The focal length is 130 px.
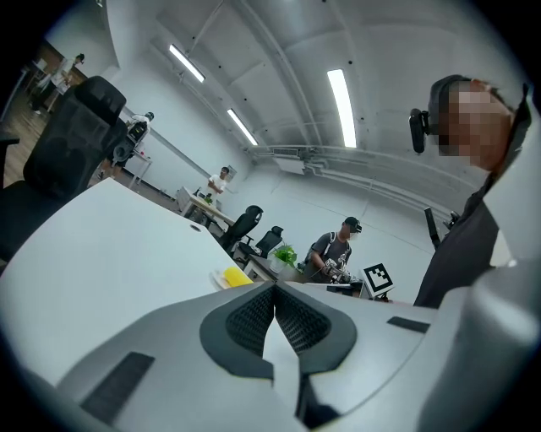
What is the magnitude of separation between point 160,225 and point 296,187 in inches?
139.06

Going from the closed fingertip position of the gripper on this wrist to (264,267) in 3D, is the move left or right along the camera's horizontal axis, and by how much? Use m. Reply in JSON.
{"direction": "left", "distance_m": 0.068}

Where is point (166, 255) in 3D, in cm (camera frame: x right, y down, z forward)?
(-29.6, 10.4, 28.5)

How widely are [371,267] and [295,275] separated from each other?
971 millimetres

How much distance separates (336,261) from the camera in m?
1.305

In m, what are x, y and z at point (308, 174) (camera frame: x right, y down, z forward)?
(1.063, -1.296, 3.618)

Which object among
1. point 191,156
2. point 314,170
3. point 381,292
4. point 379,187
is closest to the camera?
point 381,292

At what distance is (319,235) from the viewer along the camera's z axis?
2701mm

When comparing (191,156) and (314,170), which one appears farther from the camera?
(191,156)

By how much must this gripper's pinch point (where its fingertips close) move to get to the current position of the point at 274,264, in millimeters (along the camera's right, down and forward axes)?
(0, 268, 733)

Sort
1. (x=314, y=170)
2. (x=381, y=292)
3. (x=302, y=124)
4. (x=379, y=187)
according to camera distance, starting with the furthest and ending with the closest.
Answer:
(x=314, y=170)
(x=302, y=124)
(x=379, y=187)
(x=381, y=292)

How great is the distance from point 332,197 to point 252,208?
2.242m

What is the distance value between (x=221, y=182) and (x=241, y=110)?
215.4cm

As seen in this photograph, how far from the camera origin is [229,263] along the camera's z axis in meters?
0.522

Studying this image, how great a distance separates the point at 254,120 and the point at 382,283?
4375 millimetres

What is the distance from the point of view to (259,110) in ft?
9.556

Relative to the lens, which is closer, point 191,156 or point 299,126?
point 299,126

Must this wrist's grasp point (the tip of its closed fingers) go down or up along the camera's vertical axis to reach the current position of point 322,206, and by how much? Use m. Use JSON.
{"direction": "up", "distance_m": 0.329}

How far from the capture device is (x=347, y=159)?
8.370ft

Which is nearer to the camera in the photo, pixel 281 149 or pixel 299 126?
pixel 299 126

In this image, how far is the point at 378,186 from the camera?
2064 millimetres

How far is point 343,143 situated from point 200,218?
3909 mm

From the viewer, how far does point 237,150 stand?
4.517 metres

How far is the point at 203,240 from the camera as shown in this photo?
57.5 centimetres

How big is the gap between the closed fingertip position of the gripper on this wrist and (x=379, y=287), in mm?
229

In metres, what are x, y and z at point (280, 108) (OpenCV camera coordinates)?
(0.170, -2.667, 2.551)

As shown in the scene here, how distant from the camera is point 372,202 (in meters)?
2.391
